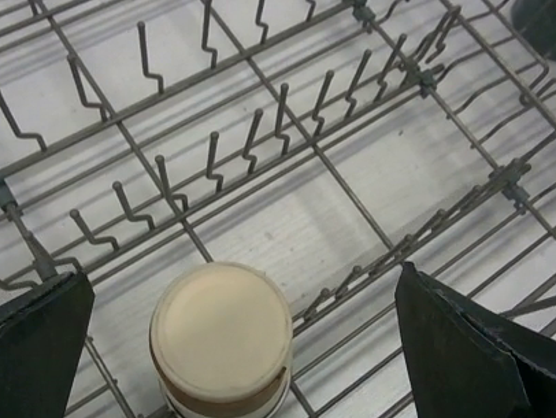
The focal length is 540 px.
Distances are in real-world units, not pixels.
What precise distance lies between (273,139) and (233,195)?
56 mm

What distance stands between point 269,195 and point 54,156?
15.8cm

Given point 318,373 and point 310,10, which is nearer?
point 318,373

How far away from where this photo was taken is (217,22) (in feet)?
1.461

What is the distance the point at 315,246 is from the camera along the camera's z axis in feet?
1.288

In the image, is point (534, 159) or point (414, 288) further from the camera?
point (534, 159)

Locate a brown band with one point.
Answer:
(221, 407)

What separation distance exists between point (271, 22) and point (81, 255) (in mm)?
247

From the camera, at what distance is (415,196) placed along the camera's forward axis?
0.420 metres

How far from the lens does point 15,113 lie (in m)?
0.388

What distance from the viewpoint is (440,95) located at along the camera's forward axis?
1.501 ft

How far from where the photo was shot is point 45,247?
1.180 feet

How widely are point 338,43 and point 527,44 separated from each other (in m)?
0.164

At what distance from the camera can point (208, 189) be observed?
15.51 inches

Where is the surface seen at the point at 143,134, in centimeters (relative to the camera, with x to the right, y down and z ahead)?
(-10.1, -5.5, 39.9)

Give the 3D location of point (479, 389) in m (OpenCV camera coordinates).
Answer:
(0.035, 0.032, 0.093)

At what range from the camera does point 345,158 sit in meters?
0.422

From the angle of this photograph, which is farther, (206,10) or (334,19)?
(334,19)
